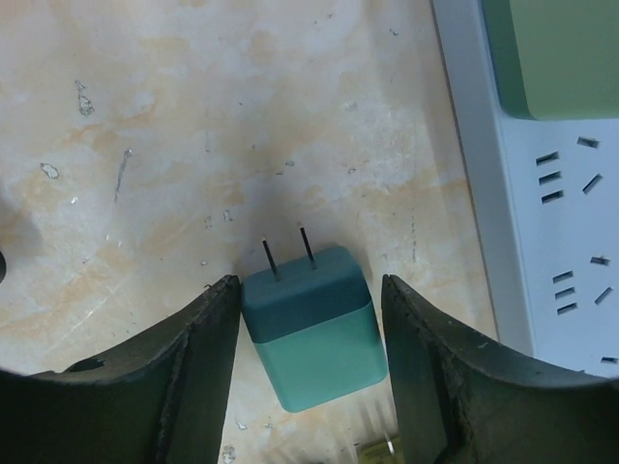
Q1. For this image, determine the depth of the spot at [467, 96].
a: 0.032 m b: 0.051 m c: 0.133 m d: 0.082 m
A1. c: 0.133 m

Q2. Is it the case that the spot at [333, 302] is closer to the camera than the spot at [146, 374]?
a: No b: Yes
A2. a: No

Q3. Please report the distance between the lens and the spot at [430, 59].
a: 0.142 m b: 0.684 m c: 0.065 m d: 0.312 m
A3. a: 0.142 m

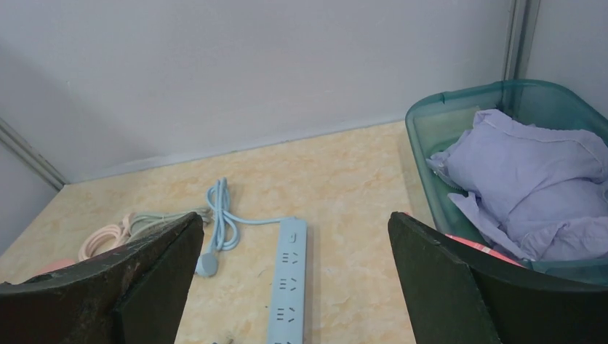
Q4. For this image, determine the depth of the spot at [174, 103].
a: 0.738 m b: 1.157 m
A4. a: 0.738 m

Q5. Is it the case that the spot at [353, 269] is closer to the camera than the spot at [241, 121]?
a: Yes b: No
A5. a: Yes

Q6. Please report the distance between the lens and the spot at [415, 89].
a: 0.374 m b: 0.669 m
A6. b: 0.669 m

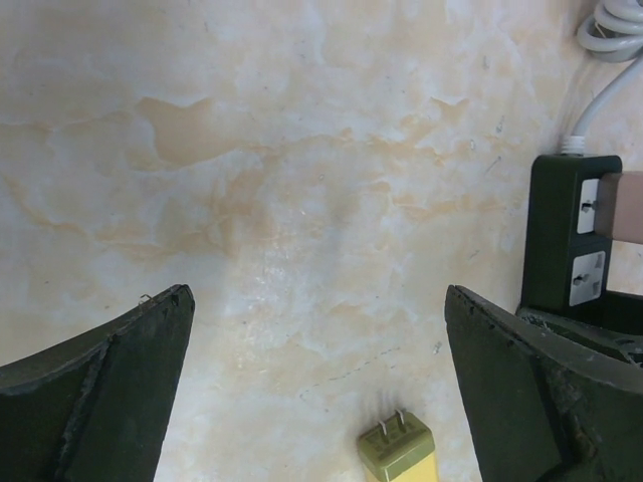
Q7. For this image, determine the depth of the spot at [365, 229].
a: 0.456 m b: 0.883 m c: 0.235 m
A7. c: 0.235 m

Q8. Is it the case that the spot at [510, 354] is closer to the camera than the spot at [469, 61]?
a: Yes b: No
A8. a: Yes

Q9. Please report the distance between the lens and the spot at [27, 363].
a: 0.084 m b: 0.168 m c: 0.059 m d: 0.118 m
A9. a: 0.084 m

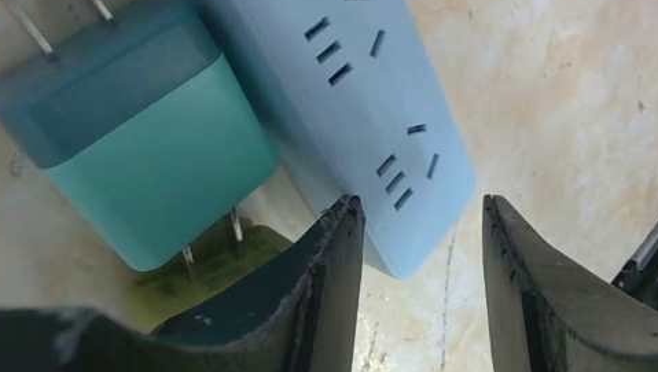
Q10. For this image, determine the depth of the spot at [109, 217].
a: 0.063 m b: 0.126 m
A10. b: 0.126 m

Q11. Is it the case that the spot at [651, 69] is closer to the camera than the spot at [338, 164]?
a: Yes b: No
A11. b: No

Q12. Please report the distance between the lens and the spot at [396, 154].
a: 0.073 m b: 0.161 m
A12. b: 0.161 m

